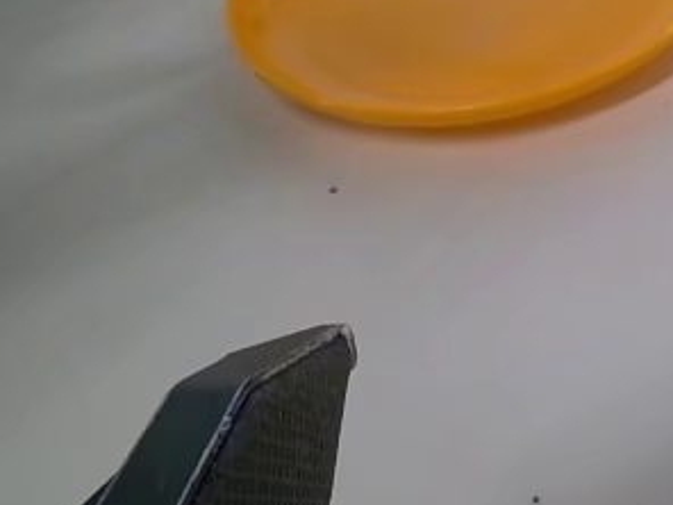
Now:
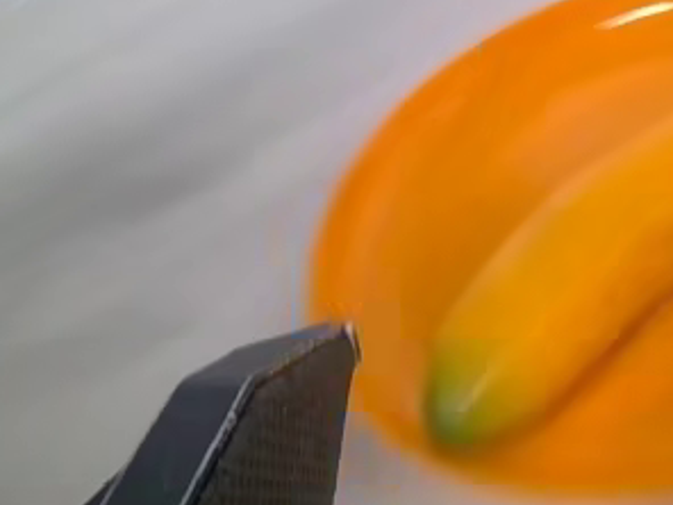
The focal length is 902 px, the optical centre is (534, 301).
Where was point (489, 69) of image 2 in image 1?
out of view
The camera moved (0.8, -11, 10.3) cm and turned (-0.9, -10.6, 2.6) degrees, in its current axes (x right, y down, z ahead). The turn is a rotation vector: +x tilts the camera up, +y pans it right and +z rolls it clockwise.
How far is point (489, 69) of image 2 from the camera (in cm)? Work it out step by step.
Match in image 1: out of view, so can't triangulate
Estimated depth ≈ 30.6 cm
